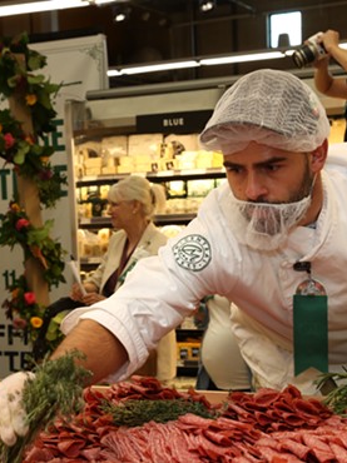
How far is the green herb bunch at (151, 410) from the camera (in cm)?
222.5
